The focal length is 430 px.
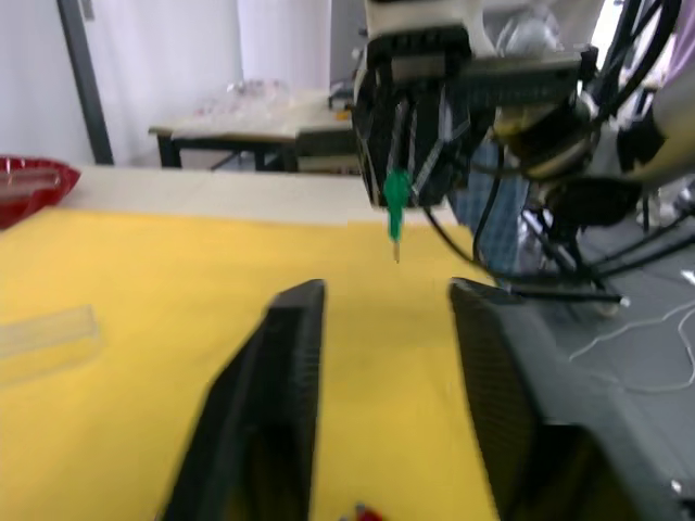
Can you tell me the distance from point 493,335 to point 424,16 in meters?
0.14

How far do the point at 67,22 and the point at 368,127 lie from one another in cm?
126.5

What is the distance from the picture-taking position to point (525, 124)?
0.29 m

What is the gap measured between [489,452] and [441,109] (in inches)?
4.25

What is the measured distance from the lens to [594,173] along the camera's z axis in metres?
0.31

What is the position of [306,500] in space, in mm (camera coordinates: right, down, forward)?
(-7, 41, 68)

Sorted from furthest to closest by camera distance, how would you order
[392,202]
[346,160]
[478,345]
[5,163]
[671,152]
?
[5,163], [671,152], [346,160], [392,202], [478,345]

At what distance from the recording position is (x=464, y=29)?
0.15m

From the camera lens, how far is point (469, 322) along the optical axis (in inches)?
3.34

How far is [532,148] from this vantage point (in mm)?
301

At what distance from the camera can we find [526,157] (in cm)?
30.9

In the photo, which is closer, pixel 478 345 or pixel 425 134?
pixel 478 345

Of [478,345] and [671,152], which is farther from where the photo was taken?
[671,152]

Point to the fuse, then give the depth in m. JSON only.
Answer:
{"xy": [396, 202], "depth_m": 0.122}

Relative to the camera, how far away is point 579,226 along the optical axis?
0.33 meters

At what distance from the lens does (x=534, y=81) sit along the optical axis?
0.15 meters

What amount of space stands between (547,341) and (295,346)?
4.0 cm

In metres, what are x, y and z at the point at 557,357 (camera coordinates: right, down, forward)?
(0.032, 0.016, 0.064)
